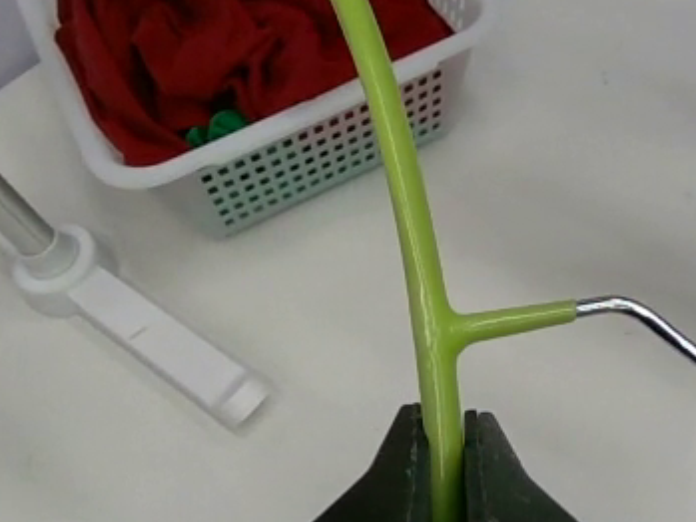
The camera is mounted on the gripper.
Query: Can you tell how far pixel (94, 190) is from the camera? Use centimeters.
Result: I'd say 60.5 cm.
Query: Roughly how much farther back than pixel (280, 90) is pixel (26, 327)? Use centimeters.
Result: That's about 8.3 cm.
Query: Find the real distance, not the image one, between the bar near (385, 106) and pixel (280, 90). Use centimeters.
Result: About 32.7 cm apart.
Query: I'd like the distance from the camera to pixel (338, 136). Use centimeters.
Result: That's 50.3 cm.
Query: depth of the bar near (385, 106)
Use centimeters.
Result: 13.8 cm from the camera.
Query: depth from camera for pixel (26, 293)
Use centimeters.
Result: I'd say 53.0 cm.
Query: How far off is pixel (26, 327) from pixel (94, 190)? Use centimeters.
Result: approx 11.9 cm
